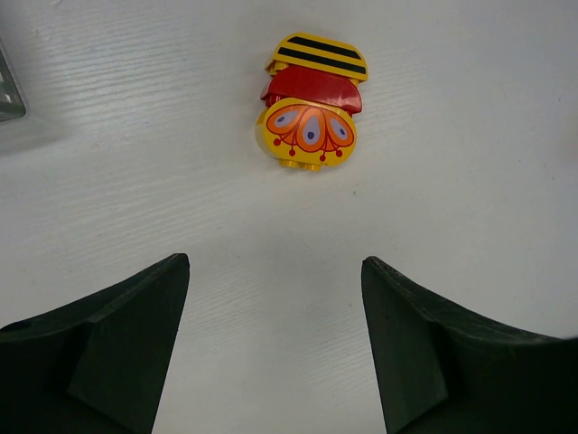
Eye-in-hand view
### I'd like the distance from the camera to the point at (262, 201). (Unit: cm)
I'd estimate 25.6 cm.

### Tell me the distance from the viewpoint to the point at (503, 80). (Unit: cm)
Somewhere near 28.4 cm.

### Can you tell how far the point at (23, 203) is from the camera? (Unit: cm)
Looks like 22.0 cm.

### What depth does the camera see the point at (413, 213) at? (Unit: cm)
28.7 cm.

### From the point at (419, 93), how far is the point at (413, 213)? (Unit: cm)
Best guess: 9.3 cm.

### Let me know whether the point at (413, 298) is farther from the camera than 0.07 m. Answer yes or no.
Yes.

